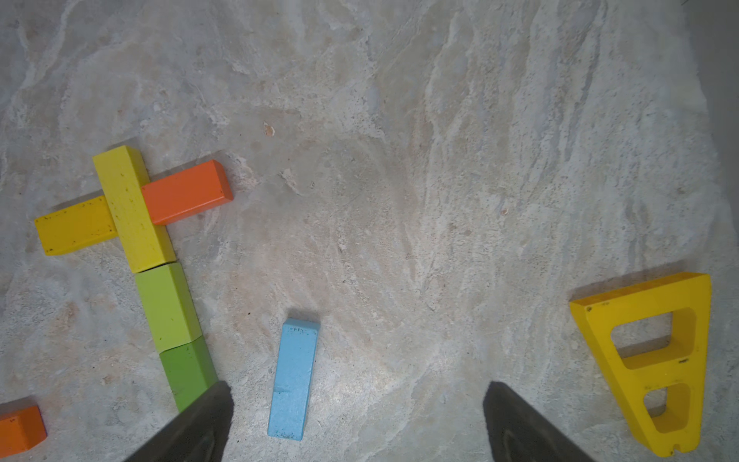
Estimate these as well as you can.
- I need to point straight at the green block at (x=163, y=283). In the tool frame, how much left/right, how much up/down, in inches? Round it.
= left 6, down 1
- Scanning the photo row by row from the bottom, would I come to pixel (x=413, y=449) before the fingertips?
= yes
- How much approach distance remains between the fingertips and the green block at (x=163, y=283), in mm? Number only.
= 107
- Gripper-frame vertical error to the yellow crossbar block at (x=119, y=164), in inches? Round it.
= up 2
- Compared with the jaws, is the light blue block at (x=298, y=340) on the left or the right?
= left
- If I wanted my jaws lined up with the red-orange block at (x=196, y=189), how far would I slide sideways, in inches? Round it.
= left 5
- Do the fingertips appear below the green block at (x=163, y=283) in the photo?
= yes
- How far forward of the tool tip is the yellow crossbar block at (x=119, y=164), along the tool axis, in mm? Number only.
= 144
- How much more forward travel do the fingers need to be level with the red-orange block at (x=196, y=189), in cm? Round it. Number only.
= 13
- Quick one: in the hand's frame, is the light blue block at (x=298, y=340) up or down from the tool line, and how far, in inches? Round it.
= down 3
